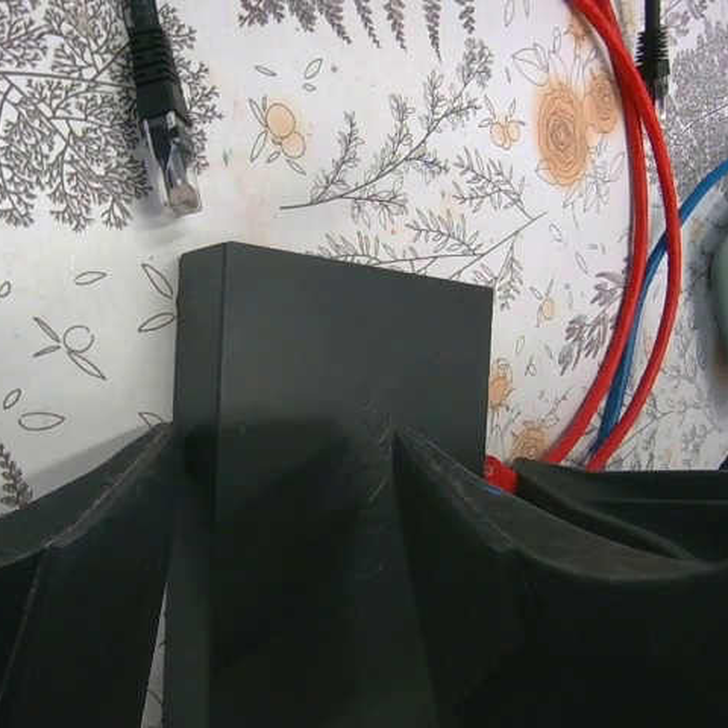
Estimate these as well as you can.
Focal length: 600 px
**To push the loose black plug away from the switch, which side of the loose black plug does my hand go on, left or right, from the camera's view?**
right

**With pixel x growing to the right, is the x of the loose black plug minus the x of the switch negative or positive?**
negative

